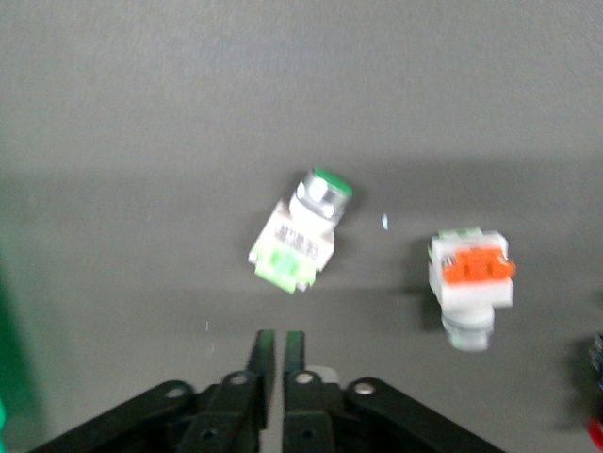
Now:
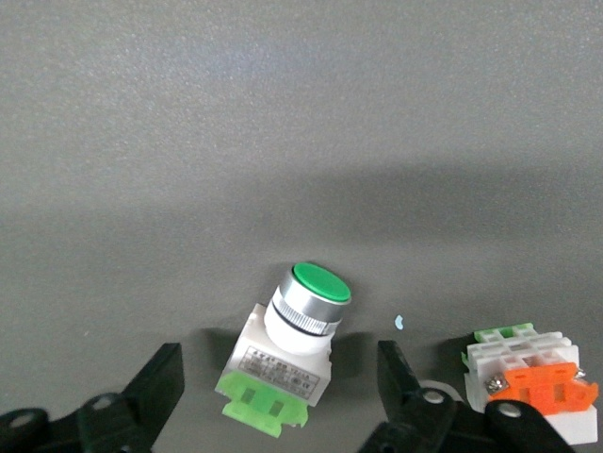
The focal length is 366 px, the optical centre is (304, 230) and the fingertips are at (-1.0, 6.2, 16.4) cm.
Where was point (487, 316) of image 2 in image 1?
[449, 221]
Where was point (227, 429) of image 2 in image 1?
[253, 293]
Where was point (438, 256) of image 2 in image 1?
[418, 173]
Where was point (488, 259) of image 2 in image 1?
[456, 180]
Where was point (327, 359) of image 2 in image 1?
[332, 238]
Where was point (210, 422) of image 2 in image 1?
[242, 287]
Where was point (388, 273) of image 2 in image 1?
[381, 184]
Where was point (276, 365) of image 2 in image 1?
[297, 238]
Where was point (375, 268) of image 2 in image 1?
[372, 179]
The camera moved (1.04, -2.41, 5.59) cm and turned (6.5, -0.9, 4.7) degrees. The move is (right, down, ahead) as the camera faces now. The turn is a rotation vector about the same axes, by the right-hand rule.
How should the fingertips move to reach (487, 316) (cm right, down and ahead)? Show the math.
Match in image 1: (449, 221)
Lens distortion: small
With the camera's turn undone = (449, 221) rotated by (-6.5, 0.9, -4.7) degrees = (456, 250)
Shift in y = 250 - 316 = -66 px
Pixels from centre = 250 - 230 = 20 px
Depth = (focal length · move down - pixels from centre · move ahead) / shift = (366 · (-2.41) - 20 · 5.59) / (-66) = (-882.06 - 111.8) / (-66) = -993.86 / (-66) = 15.1 cm
Right of the camera = (x - centre x) · depth / focal length = (487 - 304) · 15.1 / 366 = 7.5 cm
Down from the camera = (y - centre y) · depth / focal length = (316 - 230) · 15.1 / 366 = 3.5 cm
Offset = (right, down, depth) - fingertips = (7.5, 3.5, 15.1) - (-1.0, 6.2, 16.4) = (8.5, -2.7, -1.3) cm
Between the fingers? no
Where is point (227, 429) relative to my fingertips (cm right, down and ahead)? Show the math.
Match in image 1: (253, 293)
Lens distortion: small
With the camera's turn undone = (253, 293) rotated by (-6.5, 0.9, -4.7) degrees = (265, 340)
Shift in y = 340 - 429 = -89 px
Pixels from centre = 340 - 230 = 110 px
Depth = (focal length · move down - pixels from centre · move ahead) / shift = (366 · (-2.41) - 110 · 5.59) / (-89) = (-882.06 - 614.9) / (-89) = -1496.96 / (-89) = 16.8 cm
Right of the camera = (x - centre x) · depth / focal length = (227 - 304) · 16.8 / 366 = -3.5 cm
Down from the camera = (y - centre y) · depth / focal length = (429 - 230) · 16.8 / 366 = 9.1 cm
Offset = (right, down, depth) - fingertips = (-3.5, 9.1, 16.8) - (-1.0, 6.2, 16.4) = (-2.5, 2.9, 0.4) cm
Between the fingers? no
